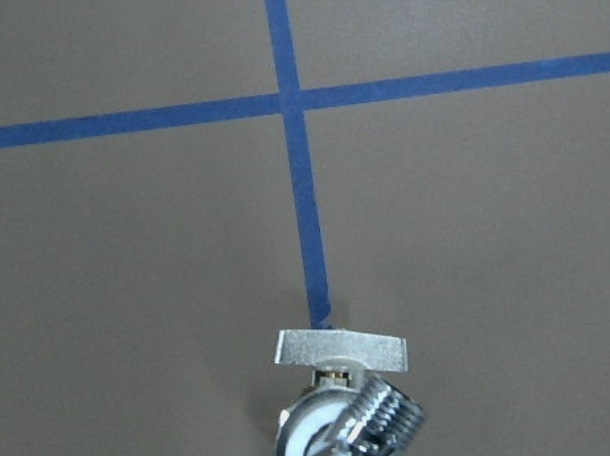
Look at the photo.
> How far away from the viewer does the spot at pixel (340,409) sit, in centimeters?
19.5
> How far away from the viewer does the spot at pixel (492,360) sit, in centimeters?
27.4
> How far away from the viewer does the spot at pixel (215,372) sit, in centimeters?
27.2
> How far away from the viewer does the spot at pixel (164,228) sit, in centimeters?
27.9
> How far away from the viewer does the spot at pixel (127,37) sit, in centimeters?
28.9
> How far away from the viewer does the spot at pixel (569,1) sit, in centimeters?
29.3
